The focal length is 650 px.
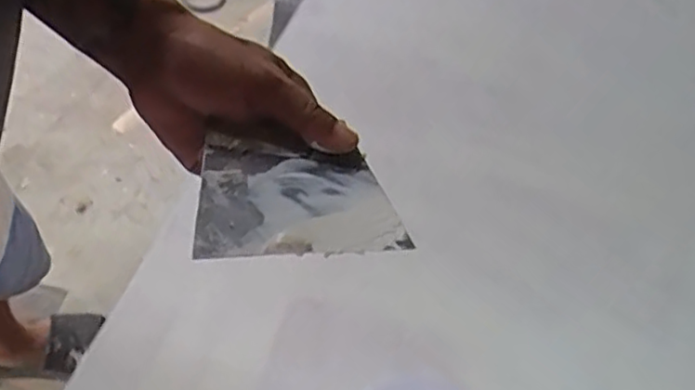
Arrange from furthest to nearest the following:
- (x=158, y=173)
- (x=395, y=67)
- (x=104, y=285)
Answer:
(x=158, y=173), (x=104, y=285), (x=395, y=67)

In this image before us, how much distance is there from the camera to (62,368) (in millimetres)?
1105

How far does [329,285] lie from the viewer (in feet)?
2.025

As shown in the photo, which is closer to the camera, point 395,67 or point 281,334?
point 281,334

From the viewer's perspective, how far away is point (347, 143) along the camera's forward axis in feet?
1.204

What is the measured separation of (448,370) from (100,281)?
0.920 m

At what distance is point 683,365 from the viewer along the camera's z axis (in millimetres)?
646

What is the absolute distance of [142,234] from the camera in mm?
1358

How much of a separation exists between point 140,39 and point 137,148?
1158mm

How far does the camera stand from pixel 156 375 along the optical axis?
56.9 centimetres

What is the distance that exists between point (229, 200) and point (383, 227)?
0.081 metres

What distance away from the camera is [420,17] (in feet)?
3.092

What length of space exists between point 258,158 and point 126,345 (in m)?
0.315

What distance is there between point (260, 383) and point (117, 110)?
108.4cm

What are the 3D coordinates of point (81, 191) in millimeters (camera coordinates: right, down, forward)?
(-569, -7, 1381)

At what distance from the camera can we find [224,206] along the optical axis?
322 millimetres

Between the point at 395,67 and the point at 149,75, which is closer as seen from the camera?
the point at 149,75

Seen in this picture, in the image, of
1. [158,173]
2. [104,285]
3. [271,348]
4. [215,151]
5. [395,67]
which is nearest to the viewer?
[215,151]

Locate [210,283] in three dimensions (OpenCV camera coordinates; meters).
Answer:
(-0.130, 0.084, 0.613)

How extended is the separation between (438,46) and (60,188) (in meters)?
0.900

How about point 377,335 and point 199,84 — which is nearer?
point 199,84

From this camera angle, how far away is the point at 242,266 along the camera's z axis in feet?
2.032

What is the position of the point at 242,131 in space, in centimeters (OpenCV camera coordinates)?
(-5.8, -3.5, 36.0)
